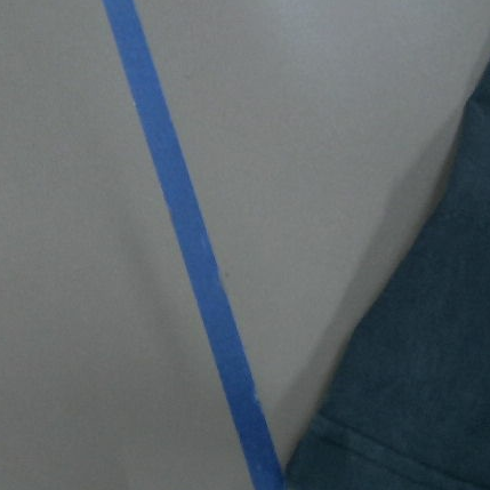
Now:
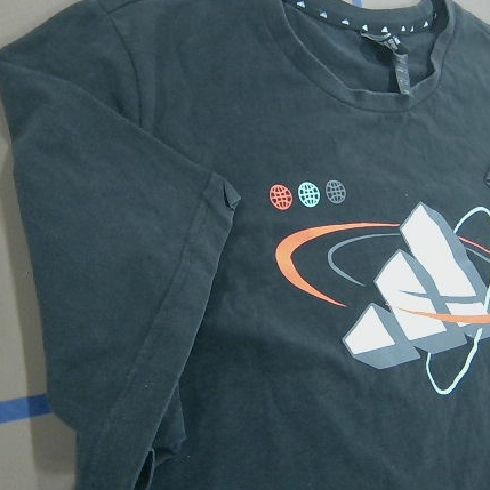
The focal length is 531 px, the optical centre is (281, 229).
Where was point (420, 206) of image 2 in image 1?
out of view
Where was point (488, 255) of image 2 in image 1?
out of view
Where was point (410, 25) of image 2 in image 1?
out of view
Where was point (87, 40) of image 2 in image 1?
out of view
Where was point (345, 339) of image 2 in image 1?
out of view
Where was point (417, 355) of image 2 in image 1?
out of view
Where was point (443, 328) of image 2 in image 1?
out of view
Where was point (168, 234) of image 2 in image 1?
out of view
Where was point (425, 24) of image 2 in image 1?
out of view
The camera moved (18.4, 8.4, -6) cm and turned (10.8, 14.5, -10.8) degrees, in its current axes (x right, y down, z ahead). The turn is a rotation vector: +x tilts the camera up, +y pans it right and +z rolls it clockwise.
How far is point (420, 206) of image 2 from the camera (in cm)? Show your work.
In image 1: out of view, so can't triangulate
Estimated depth ≈ 42.0 cm
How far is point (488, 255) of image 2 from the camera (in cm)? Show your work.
In image 1: out of view, so can't triangulate
Estimated depth ≈ 44.7 cm
